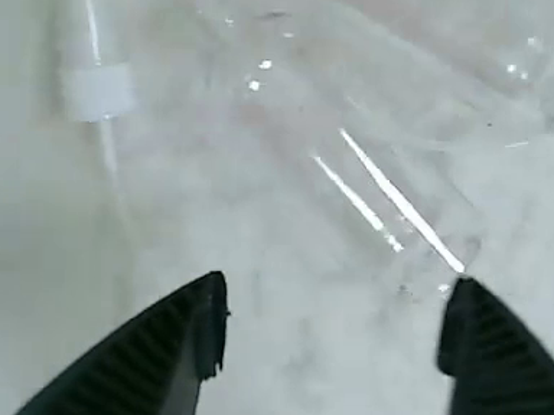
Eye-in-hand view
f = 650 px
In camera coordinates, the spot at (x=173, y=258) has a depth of 22.8 centimeters.
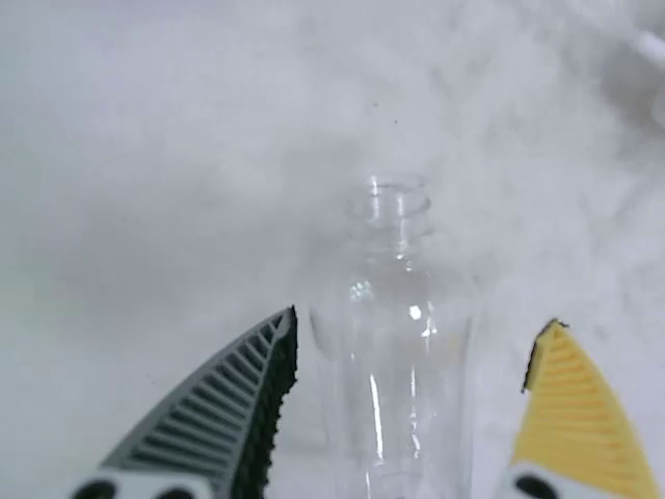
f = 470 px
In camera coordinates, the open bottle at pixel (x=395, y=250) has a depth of 13.5 centimeters.
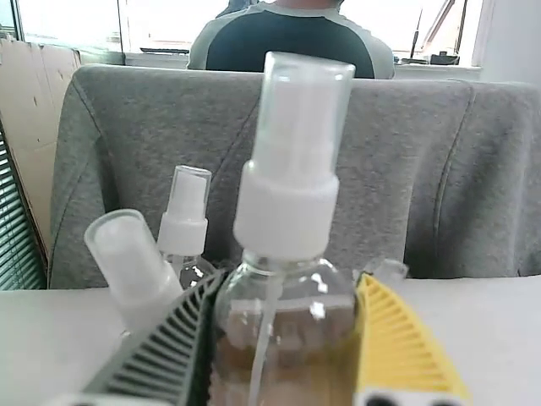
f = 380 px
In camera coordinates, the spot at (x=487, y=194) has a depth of 38.2 centimeters.
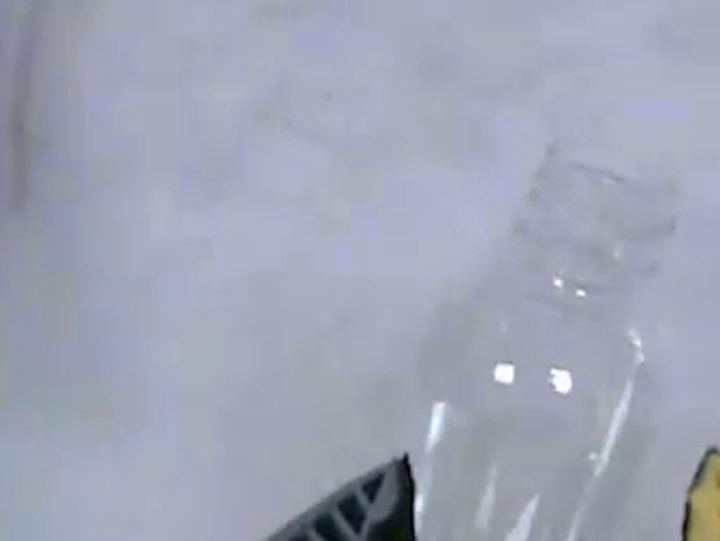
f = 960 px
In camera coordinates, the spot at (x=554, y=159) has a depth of 15.0 centimeters.
